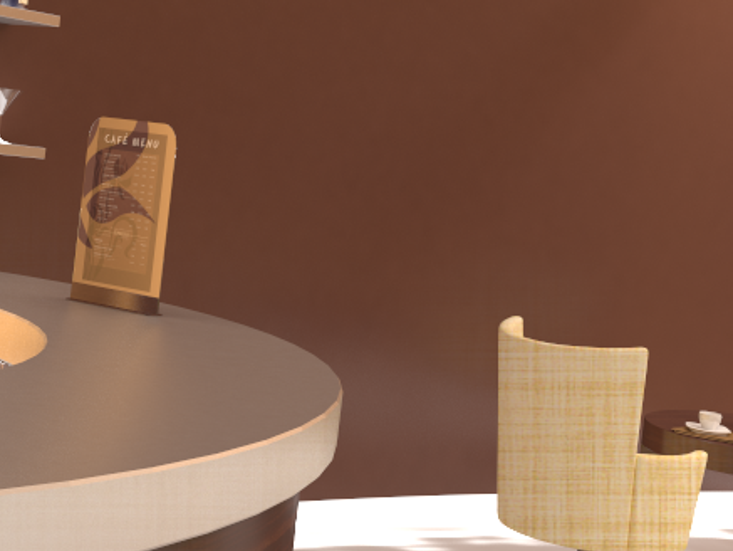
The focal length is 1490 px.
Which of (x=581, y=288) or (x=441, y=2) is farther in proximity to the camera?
(x=581, y=288)

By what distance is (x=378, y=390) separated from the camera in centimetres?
622

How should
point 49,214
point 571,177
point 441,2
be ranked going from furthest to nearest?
point 571,177, point 441,2, point 49,214

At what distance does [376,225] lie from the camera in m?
6.11

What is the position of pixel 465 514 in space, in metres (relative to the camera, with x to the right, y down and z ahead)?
(0.44, 1.06, 6.60)

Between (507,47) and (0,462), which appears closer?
(0,462)

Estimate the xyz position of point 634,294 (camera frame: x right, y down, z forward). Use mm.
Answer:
(1250, 90, 6871)

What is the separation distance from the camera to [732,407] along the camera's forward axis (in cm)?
721

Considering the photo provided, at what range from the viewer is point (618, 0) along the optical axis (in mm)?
6630

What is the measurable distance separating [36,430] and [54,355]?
653 millimetres

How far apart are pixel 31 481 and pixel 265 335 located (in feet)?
5.01

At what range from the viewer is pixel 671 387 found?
7.03 m

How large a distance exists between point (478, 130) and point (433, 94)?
0.28 meters

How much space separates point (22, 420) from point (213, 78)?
3.72 metres

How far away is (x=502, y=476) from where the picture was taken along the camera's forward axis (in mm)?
4955

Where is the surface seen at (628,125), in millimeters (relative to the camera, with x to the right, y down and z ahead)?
(1199, -687, 6739)

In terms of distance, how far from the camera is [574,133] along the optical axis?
6599 mm

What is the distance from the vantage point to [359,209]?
6.05 metres

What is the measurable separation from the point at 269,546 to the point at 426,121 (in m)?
4.11

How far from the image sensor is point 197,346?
9.29 feet

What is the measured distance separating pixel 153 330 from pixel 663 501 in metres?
2.27

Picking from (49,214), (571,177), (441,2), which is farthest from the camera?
(571,177)
